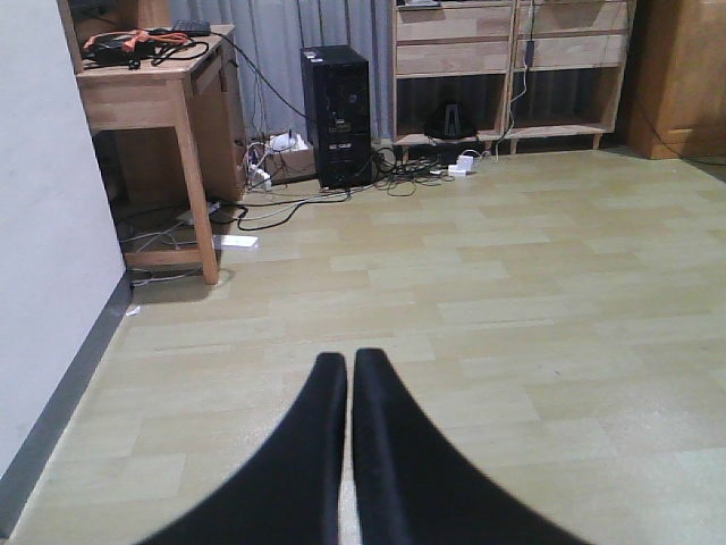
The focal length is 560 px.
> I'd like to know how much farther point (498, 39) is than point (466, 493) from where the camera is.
2.67 m
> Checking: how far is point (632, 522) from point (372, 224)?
1.48 m
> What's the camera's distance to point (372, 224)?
2.36 m
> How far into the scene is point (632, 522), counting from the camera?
1.10 m
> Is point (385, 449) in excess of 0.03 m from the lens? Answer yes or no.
Yes
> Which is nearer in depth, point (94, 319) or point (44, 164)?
Point (44, 164)
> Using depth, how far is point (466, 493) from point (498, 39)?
2.96 m
